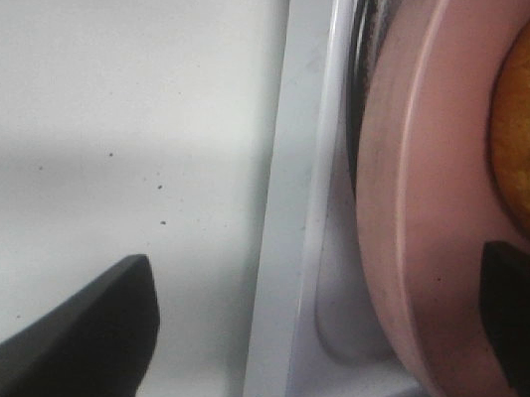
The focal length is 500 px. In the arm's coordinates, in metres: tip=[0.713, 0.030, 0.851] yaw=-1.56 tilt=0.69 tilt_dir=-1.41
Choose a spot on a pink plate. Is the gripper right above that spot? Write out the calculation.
Pink plate: pixel (429, 205)
Going straight down, the gripper lands at: (171, 194)
Gap right in the image: about 0.074 m
Gap up in the image: about -0.004 m
Image right, in the arm's axes = (cos(yaw), sin(yaw)) = (cos(-1.56), sin(-1.56)) = (0.011, -1.000)
Image up, in the arm's axes = (-sin(yaw), cos(yaw)) = (1.000, 0.011)
Move = gap right * image right + gap up * image up = 0.074 * (0.011, -1.000) + (-0.004) * (1.000, 0.011) = (-0.003, -0.074) m
Goal = tip + move = (0.713, 0.030) + (-0.003, -0.074) = (0.710, -0.044) m
Distance to move = sqrt((-0.003)^2 + (-0.074)^2) = 0.074 m
Lined up (within 0.02 m)? 0.074 >= 0.02, so no
